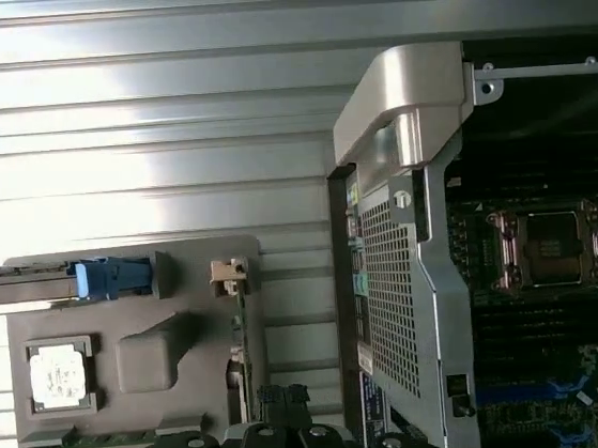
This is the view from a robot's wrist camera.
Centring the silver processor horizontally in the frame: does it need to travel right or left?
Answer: right
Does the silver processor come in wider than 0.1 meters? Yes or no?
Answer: no
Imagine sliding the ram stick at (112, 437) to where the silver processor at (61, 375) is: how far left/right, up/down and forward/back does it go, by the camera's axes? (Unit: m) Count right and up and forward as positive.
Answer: (-0.037, 0.055, -0.011)
